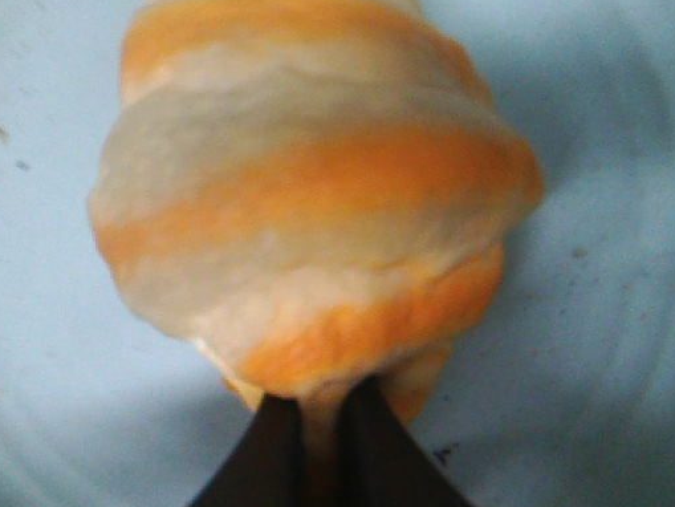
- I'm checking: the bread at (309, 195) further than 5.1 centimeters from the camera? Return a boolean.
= True
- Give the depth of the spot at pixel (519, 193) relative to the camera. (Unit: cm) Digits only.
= 12.3
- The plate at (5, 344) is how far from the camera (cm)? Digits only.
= 15.5
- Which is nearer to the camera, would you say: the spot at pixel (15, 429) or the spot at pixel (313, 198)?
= spot at pixel (313, 198)
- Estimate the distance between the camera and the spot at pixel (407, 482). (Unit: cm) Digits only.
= 8.0
